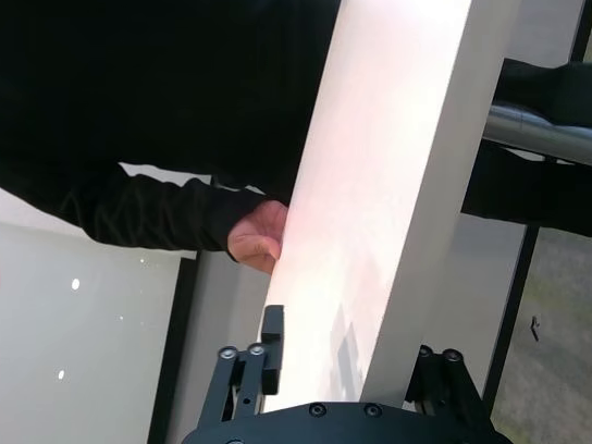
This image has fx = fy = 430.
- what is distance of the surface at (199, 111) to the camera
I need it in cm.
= 63.3
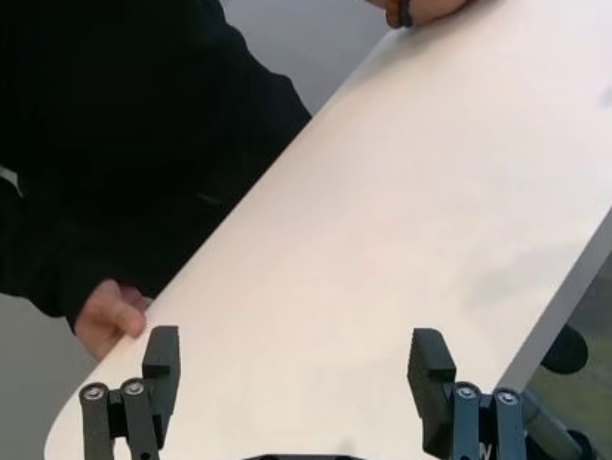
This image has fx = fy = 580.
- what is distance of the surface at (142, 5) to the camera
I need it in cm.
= 63.2
